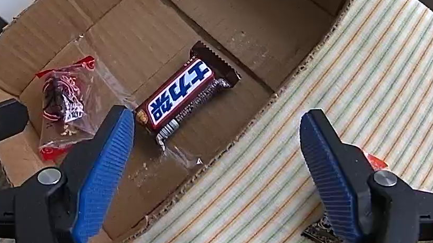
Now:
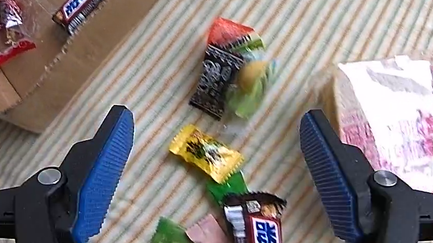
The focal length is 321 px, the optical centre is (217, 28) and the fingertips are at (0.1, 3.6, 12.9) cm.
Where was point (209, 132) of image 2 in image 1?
out of view
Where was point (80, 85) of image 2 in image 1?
[165, 199]
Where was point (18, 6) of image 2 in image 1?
[77, 86]
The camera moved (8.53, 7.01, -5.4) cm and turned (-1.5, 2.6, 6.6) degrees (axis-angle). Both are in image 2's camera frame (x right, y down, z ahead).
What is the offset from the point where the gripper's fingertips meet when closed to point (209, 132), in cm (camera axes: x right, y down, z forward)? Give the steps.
In image 1: out of view, so can't triangulate
Depth by eye ≈ 22.5 cm
Right of the camera ≈ -0.6 cm
Down from the camera ≈ 7.6 cm
Offset = (right, down, depth) - fingertips = (-0.6, 7.6, 22.5) - (0.1, 3.6, 12.9) = (-0.7, 4.0, 9.6) cm
Would closing now pinch that exact spot? no
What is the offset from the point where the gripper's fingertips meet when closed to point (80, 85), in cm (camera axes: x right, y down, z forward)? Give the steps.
In image 1: (165, 199)
Lens distortion: too large to triangulate
Depth by eye ≈ 24.3 cm
Right of the camera ≈ -11.2 cm
Down from the camera ≈ 4.7 cm
Offset = (right, down, depth) - fingertips = (-11.2, 4.7, 24.3) - (0.1, 3.6, 12.9) = (-11.3, 1.1, 11.4) cm
Would closing now pinch that exact spot? no
